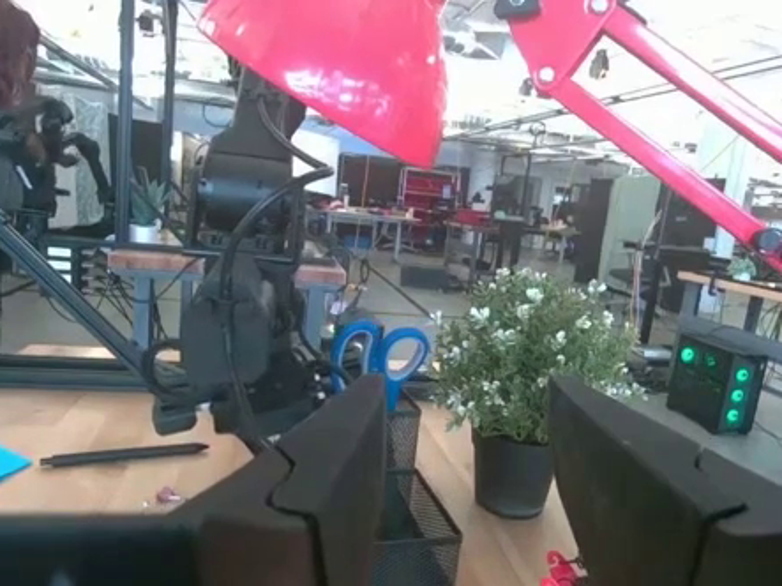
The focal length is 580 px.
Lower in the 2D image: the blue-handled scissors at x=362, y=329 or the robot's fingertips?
The robot's fingertips.

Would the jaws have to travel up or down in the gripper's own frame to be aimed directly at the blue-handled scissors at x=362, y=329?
Down.

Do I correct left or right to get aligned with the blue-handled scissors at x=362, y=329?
Left.

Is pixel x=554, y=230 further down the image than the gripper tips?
No.

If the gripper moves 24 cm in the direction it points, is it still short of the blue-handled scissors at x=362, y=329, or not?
Yes.

